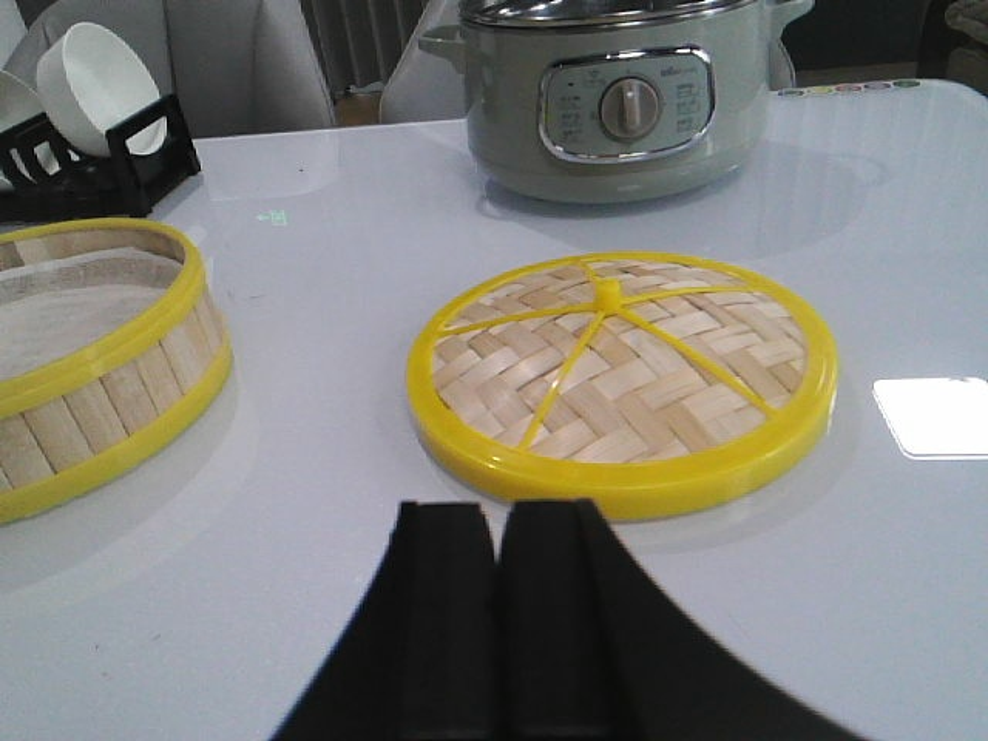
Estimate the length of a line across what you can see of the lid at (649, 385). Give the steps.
Physical span ≈ 20.8 cm
Edge pixels: (408, 385), (837, 385)
Span in the image = 837 − 408 = 429 px
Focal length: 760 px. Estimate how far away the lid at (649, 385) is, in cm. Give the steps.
Depth = focal length × physical span ÷ span in the image = 760 × 20.8 ÷ 429 = 36.8 cm
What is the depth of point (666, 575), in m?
0.300
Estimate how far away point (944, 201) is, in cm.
55.0
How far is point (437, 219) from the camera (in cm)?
62.4
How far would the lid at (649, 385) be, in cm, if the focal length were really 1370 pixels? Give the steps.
Depth = focal length × physical span ÷ span in the image = 1370 × 20.8 ÷ 429 = 66.4 cm
